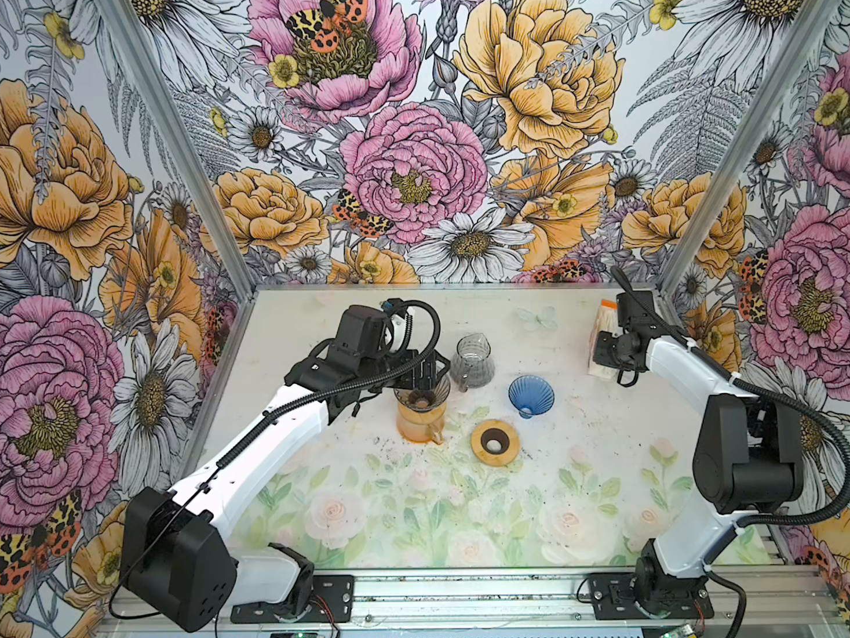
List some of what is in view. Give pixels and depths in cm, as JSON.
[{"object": "right wooden dripper ring", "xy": [495, 460], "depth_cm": 89.1}, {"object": "orange glass carafe", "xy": [413, 426], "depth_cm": 89.4}, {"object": "blue glass dripper", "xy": [530, 395], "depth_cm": 97.5}, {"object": "grey glass pitcher", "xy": [477, 369], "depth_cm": 98.9}]
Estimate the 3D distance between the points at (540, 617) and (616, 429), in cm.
40.8
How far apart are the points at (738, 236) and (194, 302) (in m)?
1.250
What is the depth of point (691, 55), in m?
0.838
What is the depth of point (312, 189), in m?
1.047
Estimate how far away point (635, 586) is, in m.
0.740
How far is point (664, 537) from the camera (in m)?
0.656
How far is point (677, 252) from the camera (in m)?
1.182
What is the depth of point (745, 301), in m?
0.968
